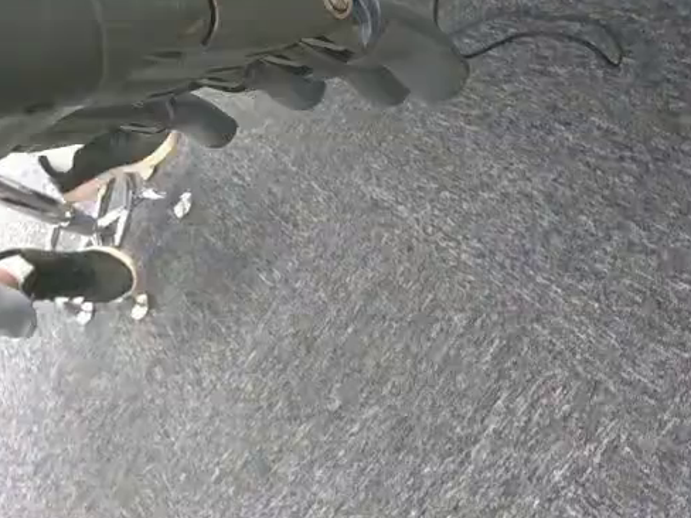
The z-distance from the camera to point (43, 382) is 119 centimetres.
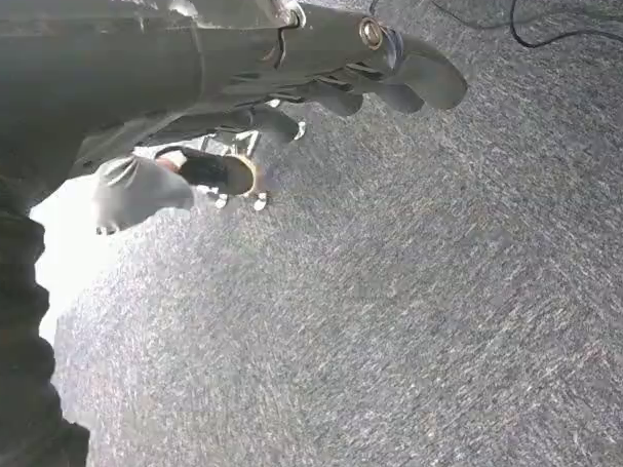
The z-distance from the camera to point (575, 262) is 54 centimetres.
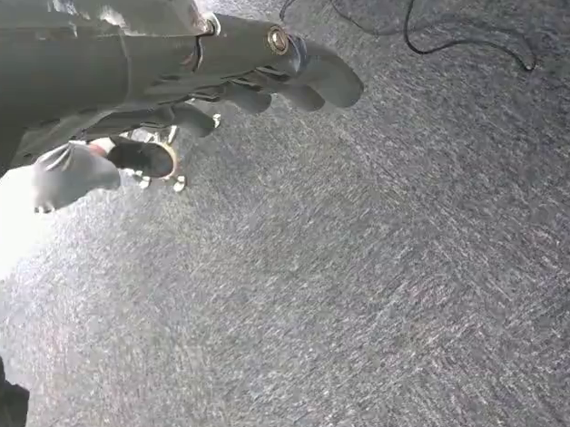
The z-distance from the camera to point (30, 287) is 150 centimetres.
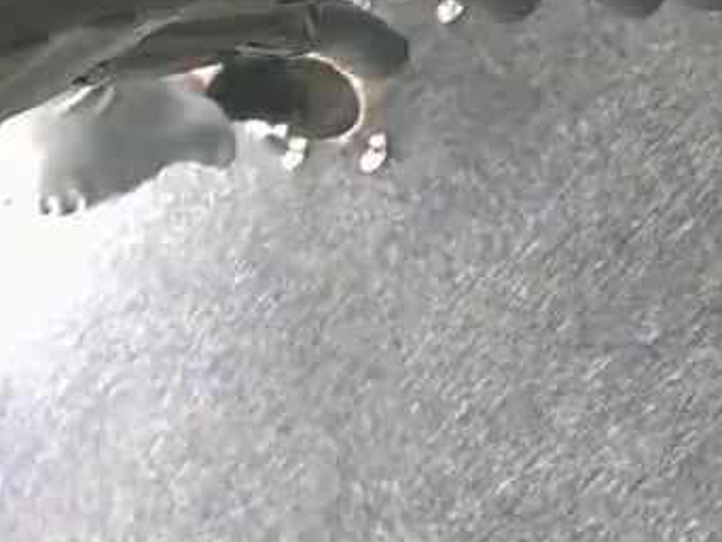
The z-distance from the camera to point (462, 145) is 99 centimetres.
